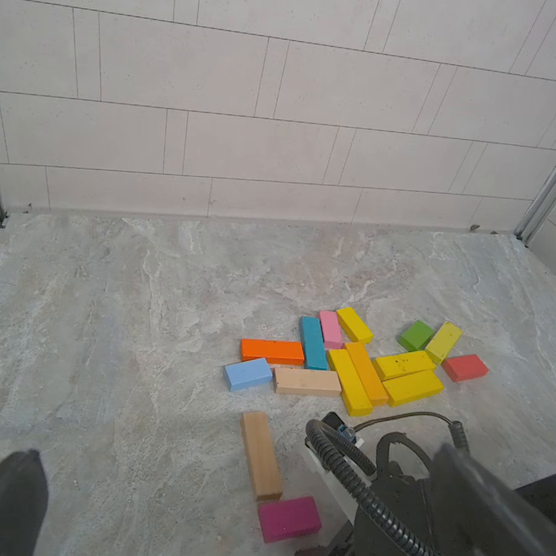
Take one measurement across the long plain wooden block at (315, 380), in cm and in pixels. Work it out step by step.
Physical size ≈ 8.7 cm
Opposite edges: (275, 379), (340, 382)
Size in the image = √((340 − 275)² + (382 − 379)²) = 65 px
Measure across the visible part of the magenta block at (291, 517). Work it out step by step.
Physical size ≈ 6.0 cm
Opposite edges: (260, 524), (317, 512)
Size in the image = √((317 − 260)² + (524 − 512)²) = 58 px
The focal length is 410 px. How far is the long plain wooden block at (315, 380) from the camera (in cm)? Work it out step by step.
Depth = focal length × physical size / size in the image = 410 × 8.7 / 65 = 54.9 cm
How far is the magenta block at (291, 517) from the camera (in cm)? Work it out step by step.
Depth = focal length × physical size / size in the image = 410 × 6.0 / 58 = 42.4 cm
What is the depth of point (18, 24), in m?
0.591
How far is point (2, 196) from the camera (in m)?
0.731
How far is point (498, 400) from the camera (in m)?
0.578
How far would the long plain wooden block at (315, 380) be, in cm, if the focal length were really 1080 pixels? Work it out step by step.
Depth = focal length × physical size / size in the image = 1080 × 8.7 / 65 = 144.6 cm
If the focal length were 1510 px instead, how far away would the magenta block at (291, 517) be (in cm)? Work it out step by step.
Depth = focal length × physical size / size in the image = 1510 × 6.0 / 58 = 156.2 cm
